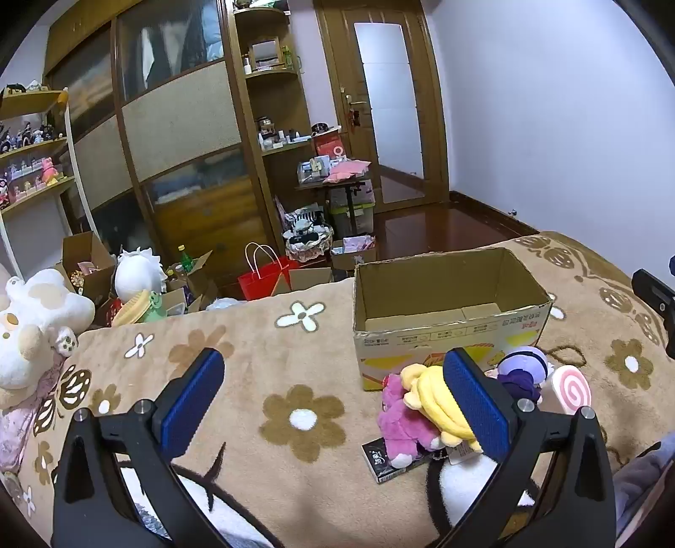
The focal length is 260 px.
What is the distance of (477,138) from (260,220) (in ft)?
5.510

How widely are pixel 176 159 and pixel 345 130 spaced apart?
1.201m

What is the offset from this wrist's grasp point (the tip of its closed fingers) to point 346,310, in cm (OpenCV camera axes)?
(2.2, 2.9, 34.3)

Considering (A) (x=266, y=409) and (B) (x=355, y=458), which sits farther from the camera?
(A) (x=266, y=409)

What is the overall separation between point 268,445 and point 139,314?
678mm

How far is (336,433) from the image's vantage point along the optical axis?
0.273 m

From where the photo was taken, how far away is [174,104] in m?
0.928

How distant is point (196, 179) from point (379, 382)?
1434 mm

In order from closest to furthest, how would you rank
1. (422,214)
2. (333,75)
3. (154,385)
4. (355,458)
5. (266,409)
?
(355,458), (266,409), (154,385), (333,75), (422,214)

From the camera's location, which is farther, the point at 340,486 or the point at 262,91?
the point at 262,91

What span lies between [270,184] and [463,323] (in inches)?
57.31

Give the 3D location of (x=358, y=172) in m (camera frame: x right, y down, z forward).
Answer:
(0.116, -0.484, 1.158)

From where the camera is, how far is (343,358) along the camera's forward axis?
0.380m

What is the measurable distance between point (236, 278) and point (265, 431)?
1366 mm

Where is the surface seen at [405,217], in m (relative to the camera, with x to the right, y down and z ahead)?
(0.569, -0.465, 2.007)

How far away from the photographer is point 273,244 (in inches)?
56.26

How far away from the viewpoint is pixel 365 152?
183.3 cm

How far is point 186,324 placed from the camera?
19.89 inches

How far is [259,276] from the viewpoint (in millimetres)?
952

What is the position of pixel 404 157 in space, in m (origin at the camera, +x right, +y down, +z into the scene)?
(0.586, -0.978, 1.956)

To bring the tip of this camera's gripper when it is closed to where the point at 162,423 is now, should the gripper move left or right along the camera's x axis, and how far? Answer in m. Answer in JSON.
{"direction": "left", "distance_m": 0.052}

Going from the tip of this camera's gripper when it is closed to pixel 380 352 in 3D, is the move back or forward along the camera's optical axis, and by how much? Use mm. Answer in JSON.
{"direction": "forward", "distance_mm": 140}

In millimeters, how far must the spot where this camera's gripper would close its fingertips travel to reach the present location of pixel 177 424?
85

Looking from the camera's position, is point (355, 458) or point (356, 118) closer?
point (355, 458)

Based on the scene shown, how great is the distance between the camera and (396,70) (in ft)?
5.102

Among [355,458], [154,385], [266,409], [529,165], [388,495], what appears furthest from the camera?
[529,165]

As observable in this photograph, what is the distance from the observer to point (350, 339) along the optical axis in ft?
1.352
